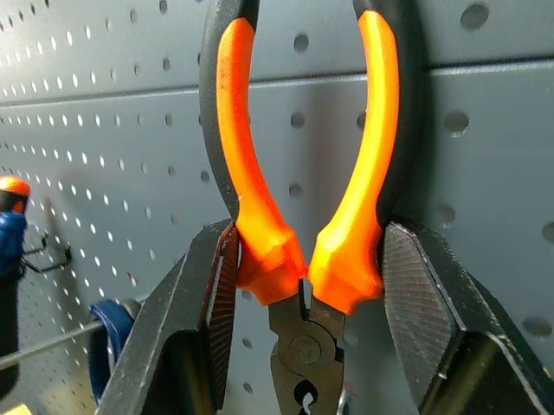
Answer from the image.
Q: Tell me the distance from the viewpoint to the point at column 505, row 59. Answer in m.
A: 0.077
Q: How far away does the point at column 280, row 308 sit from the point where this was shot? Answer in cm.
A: 9.4
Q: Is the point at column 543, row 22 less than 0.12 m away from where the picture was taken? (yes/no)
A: yes
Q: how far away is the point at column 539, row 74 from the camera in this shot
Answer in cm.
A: 7.5
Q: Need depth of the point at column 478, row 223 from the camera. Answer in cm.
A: 8.4
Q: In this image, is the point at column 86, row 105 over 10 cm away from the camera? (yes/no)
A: yes
